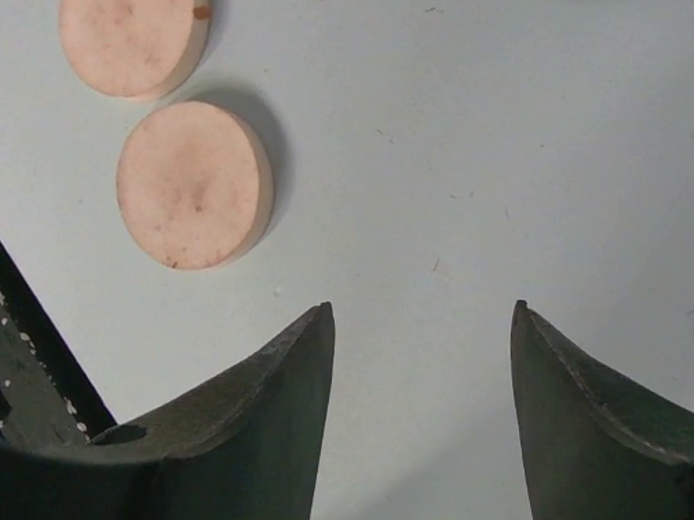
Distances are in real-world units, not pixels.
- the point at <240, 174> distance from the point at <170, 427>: 9.3 inches
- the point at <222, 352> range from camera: 13.1 inches
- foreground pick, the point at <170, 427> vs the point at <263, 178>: the point at <170, 427>
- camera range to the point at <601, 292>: 9.8 inches
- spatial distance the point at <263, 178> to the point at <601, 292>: 6.7 inches
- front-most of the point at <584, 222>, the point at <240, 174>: the point at <584, 222>
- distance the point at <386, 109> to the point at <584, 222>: 4.2 inches
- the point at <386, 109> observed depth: 11.2 inches
